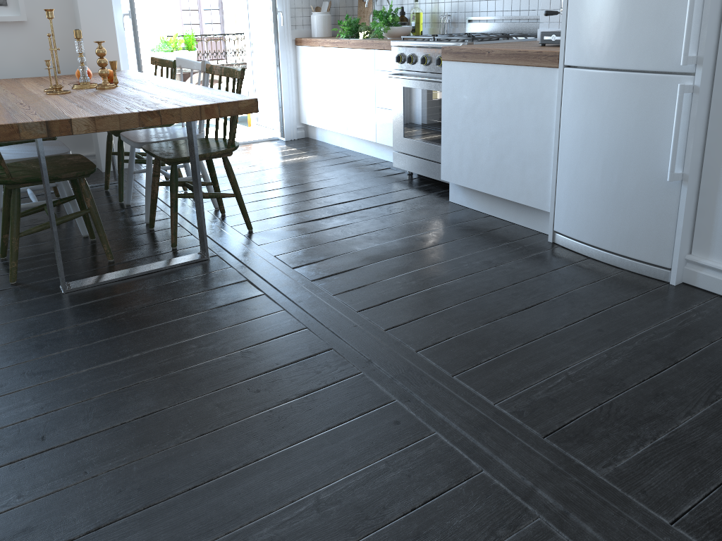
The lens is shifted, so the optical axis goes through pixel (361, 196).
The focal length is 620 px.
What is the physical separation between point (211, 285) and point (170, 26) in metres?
11.4

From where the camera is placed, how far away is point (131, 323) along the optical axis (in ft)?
7.38

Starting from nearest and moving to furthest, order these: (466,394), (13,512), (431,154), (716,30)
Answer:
1. (13,512)
2. (466,394)
3. (716,30)
4. (431,154)

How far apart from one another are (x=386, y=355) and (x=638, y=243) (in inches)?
47.7

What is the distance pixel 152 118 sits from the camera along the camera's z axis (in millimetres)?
2460

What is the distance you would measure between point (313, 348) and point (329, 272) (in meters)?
0.62

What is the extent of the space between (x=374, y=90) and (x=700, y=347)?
298 centimetres

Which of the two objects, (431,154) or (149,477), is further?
(431,154)

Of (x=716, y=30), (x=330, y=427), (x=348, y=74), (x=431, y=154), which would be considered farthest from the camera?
(x=348, y=74)

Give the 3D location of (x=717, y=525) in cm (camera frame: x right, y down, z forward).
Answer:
(75, 69, 130)

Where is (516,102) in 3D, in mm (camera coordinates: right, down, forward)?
(739, -448, 2952)

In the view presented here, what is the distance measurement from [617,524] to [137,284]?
1.98 metres

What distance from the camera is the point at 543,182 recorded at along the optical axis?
2897mm

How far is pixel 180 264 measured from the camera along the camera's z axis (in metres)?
2.76

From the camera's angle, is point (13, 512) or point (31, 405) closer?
point (13, 512)

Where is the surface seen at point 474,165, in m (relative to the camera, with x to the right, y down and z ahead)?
(0.60, -0.17, 3.27)

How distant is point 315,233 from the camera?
10.3ft

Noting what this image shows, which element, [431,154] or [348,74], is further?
[348,74]

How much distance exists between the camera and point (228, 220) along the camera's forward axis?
3.38m

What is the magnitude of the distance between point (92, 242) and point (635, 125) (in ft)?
8.37

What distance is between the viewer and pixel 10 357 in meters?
2.04

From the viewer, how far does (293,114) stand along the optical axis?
548 centimetres

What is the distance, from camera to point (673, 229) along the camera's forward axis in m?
2.39
